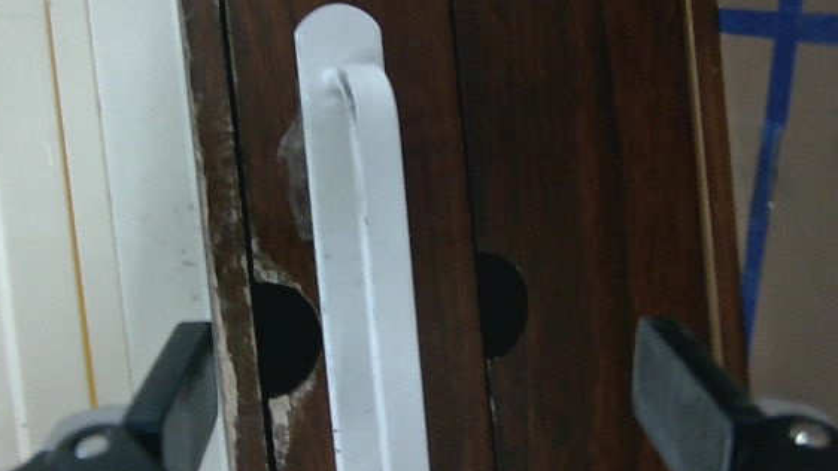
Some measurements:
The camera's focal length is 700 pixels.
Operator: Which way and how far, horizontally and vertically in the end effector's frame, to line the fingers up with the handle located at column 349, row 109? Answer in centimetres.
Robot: Left: 2.0 centimetres; up: 4.0 centimetres
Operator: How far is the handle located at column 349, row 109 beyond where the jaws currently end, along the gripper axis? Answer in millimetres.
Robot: 57 millimetres
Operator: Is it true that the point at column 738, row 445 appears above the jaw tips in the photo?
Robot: No
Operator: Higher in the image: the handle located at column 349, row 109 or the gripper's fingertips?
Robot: The handle located at column 349, row 109
